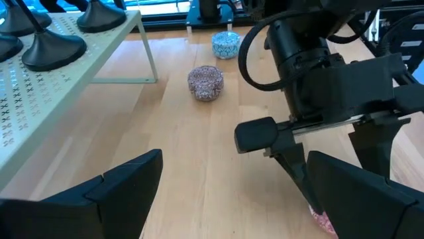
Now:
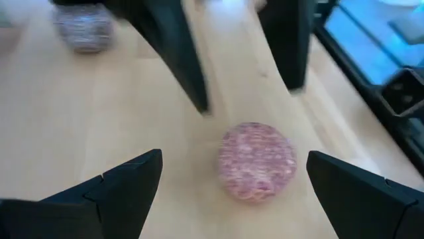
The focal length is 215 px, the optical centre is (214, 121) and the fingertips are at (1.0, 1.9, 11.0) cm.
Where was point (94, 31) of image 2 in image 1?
[213, 88]
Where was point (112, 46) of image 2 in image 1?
[221, 96]
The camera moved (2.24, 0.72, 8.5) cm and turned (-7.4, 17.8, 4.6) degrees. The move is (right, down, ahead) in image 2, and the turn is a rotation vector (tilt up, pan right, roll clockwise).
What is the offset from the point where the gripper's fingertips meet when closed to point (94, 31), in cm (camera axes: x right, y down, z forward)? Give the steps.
In image 1: (213, 88)
Lens distortion: small
With the camera's turn undone = (213, 88) rotated by (7.4, -17.8, -4.6) degrees = (139, 59)
Shift in x = 139 - 94 = 45 px
Pixels from centre = 139 - 214 = -75 px
Depth = (focal length × move right - pixels from centre × move ahead) / shift = (215 × 2.24 - (-75) × 8.5) / 45 = (481.6 - (-637.5)) / 45 = 1119.1 / 45 = 24.9 cm
Right of the camera = (x - centre x) × depth / focal length = (94 - 214) × 24.9 / 215 = -13.9 cm
Down from the camera = (y - centre y) × depth / focal length = (31 - 121) × 24.9 / 215 = -10.4 cm
From the fingertips = (right, down, depth) - fingertips = (-13.9, -10.4, 24.9) - (1.0, 1.9, 11.0) = (-14.9, -12.3, 13.9) cm
Between the fingers? no
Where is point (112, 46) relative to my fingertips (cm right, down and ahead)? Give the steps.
In image 1: (221, 96)
Lens distortion: small
With the camera's turn undone = (221, 96) rotated by (7.4, -17.8, -4.6) degrees = (149, 68)
Shift in x = 149 - 112 = 37 px
Pixels from centre = 149 - 214 = -65 px
Depth = (focal length × move right - pixels from centre × move ahead) / shift = (215 × 2.24 - (-65) × 8.5) / 37 = (481.6 - (-552.5)) / 37 = 1034.1 / 37 = 27.9 cm
Right of the camera ≈ -13.3 cm
Down from the camera ≈ -9.8 cm
From the fingertips = (right, down, depth) - fingertips = (-13.3, -9.8, 27.9) - (1.0, 1.9, 11.0) = (-14.3, -11.7, 16.9) cm
Between the fingers? no
